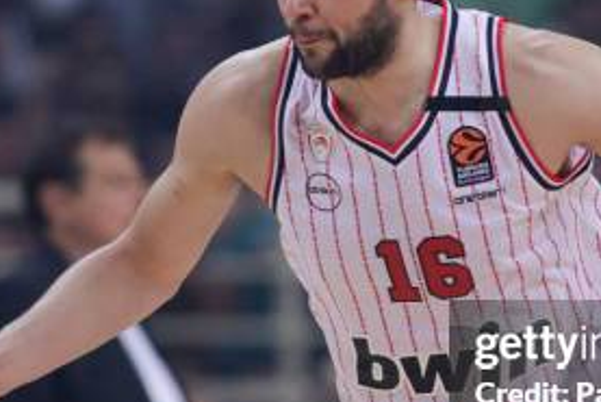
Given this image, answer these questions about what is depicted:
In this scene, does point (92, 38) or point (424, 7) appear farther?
point (92, 38)

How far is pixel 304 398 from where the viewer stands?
24498 millimetres

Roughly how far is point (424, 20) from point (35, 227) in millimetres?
3779

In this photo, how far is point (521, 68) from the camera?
1201 cm

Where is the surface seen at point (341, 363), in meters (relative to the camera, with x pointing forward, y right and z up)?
(12.57, 0.09, -0.37)

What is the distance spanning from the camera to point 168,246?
42.1ft

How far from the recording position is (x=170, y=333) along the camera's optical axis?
81.1ft

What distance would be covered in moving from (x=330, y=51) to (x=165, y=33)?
1573 centimetres

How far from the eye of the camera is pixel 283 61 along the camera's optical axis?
41.3ft

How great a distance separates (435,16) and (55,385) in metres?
2.96

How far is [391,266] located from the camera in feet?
39.8

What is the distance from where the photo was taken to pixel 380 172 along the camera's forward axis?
1211cm

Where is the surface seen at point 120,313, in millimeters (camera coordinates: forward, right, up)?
(12783, -419, -263)

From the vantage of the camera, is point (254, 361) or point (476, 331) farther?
point (254, 361)

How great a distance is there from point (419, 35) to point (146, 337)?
359 centimetres

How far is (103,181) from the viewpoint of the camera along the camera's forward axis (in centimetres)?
1573

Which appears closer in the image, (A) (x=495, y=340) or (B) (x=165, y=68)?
(A) (x=495, y=340)

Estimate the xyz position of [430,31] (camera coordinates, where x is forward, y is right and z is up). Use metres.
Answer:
(12.37, 0.29, 0.38)

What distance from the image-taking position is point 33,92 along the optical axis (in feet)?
85.8

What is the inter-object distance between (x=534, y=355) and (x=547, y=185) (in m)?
0.45

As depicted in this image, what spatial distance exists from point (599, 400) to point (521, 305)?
33 centimetres
